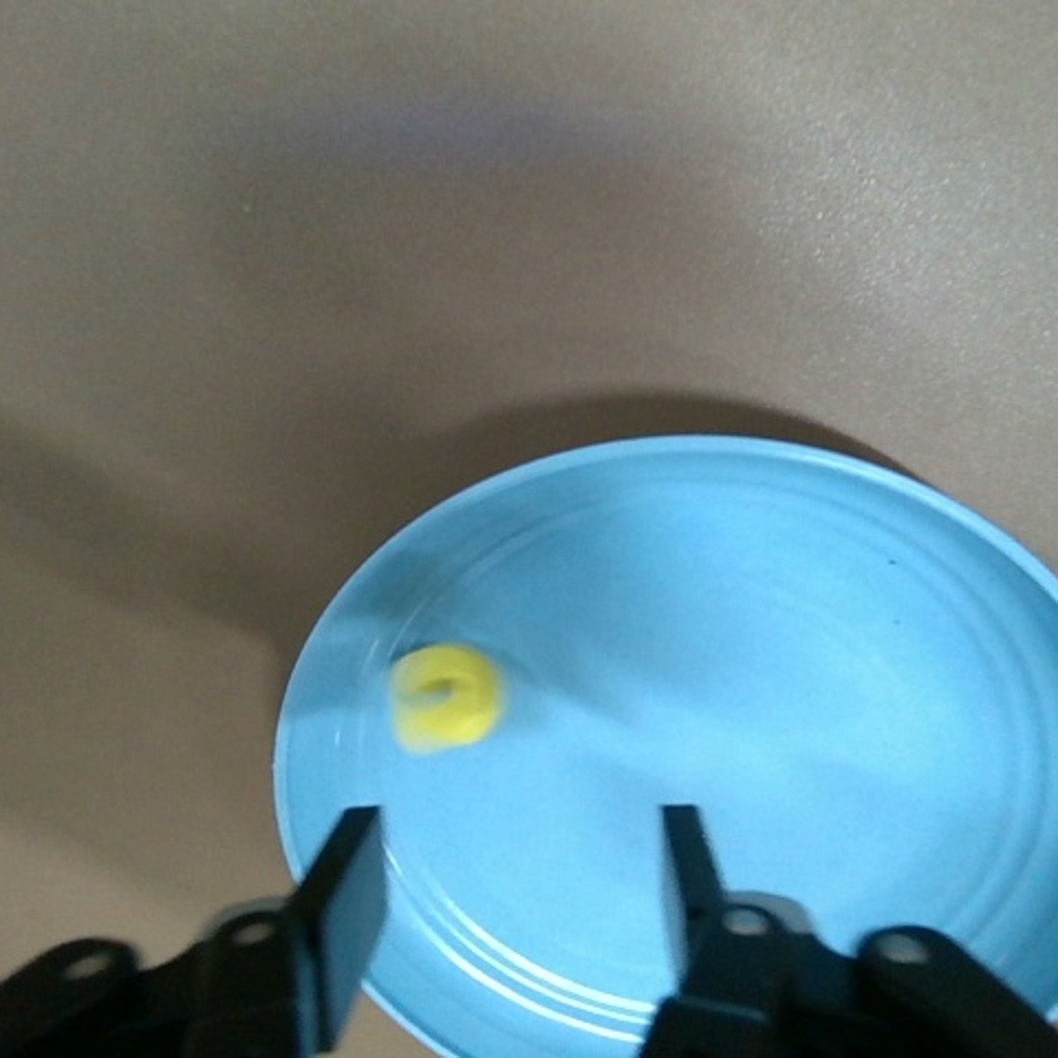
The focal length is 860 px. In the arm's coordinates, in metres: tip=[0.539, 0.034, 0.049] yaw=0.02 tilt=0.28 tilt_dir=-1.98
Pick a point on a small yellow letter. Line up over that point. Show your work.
Small yellow letter: pixel (448, 699)
Spot straight below the gripper: (554, 709)
Error right in the picture ≈ -0.024 m
Error up in the picture ≈ 0.004 m
Picture right, in the arm's axes = (cos(yaw), sin(yaw)) = (cos(0.02), sin(0.02)) = (1.000, 0.020)
Picture up, in the arm's axes = (-sin(yaw), cos(yaw)) = (-0.020, 1.000)
Move = error right × picture right + error up × picture up = -0.024 × (1.000, 0.020) + 0.004 × (-0.020, 1.000) = (-0.024, 0.004) m
Goal = tip + move = (0.539, 0.034) + (-0.024, 0.004) = (0.515, 0.038) m
Length of the move = √((-0.024)² + 0.004²) = 0.024 m
Lined up already (within 0.02 m)? 0.024 ≥ 0.02, so no
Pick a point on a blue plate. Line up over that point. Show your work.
Blue plate: pixel (860, 728)
Spot straight below the gripper: (554, 709)
Error right in the picture ≈ 0.073 m
Error up in the picture ≈ 0.000 m
Picture right, in the arm's axes = (cos(yaw), sin(yaw)) = (cos(0.02), sin(0.02)) = (1.000, 0.020)
Picture up, in the arm's axes = (-sin(yaw), cos(yaw)) = (-0.020, 1.000)
Move = error right × picture right + error up × picture up = 0.073 × (1.000, 0.020) + 0.000 × (-0.020, 1.000) = (0.073, 0.001) m
Goal = tip + move = (0.539, 0.034) + (0.073, 0.001) = (0.612, 0.035) m
Length of the move = √(0.073² + 0.001²) = 0.073 m
Lined up already (within 0.02 m)? 0.073 ≥ 0.02, so no
